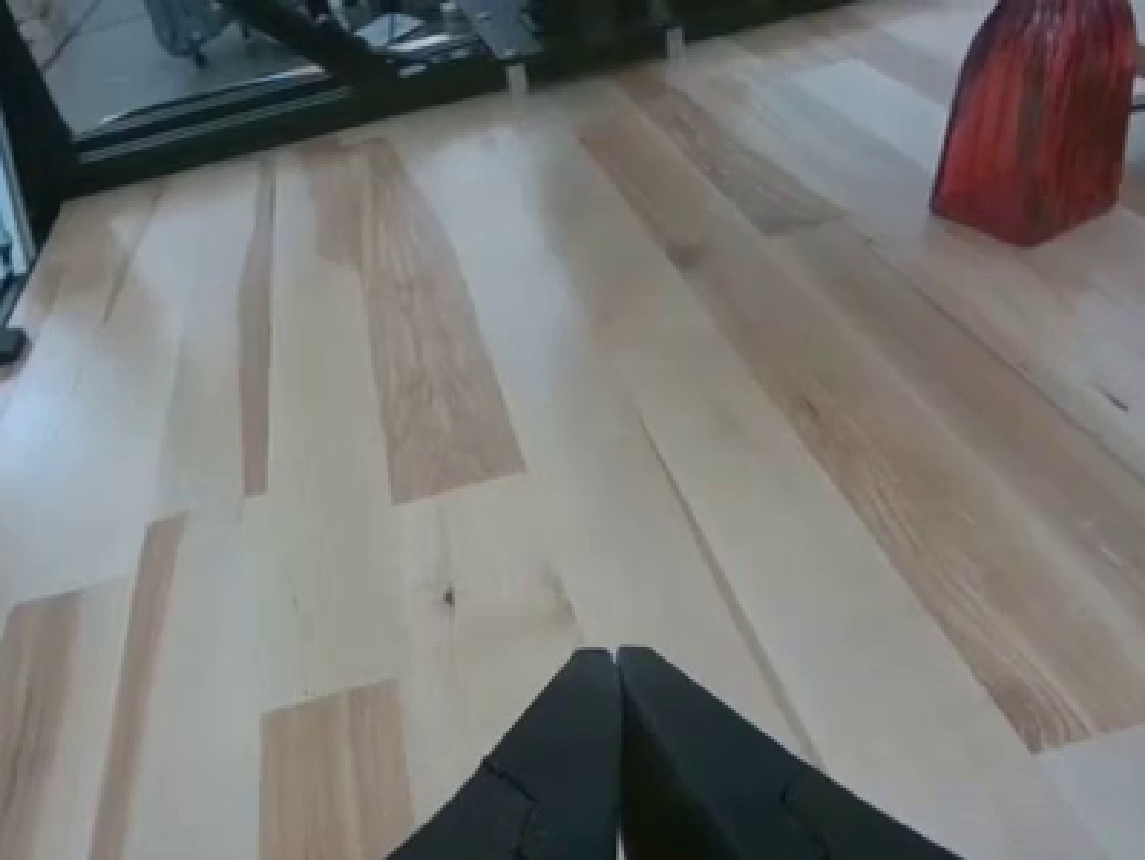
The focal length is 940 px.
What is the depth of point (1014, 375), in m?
0.307
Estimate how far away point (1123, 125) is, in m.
0.357
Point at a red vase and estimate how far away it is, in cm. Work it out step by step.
Position in the image: (1034, 145)
Edge pixels: (955, 99), (1127, 133)
Apparent span = sqrt((1127 - 955)^2 + (133 - 99)^2) = 175 px
True span ≈ 6.4 cm
Distance from the camera = focal length * true span / apparent span = 940 * 6.4 / 175 = 34.4 cm
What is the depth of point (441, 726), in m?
0.241
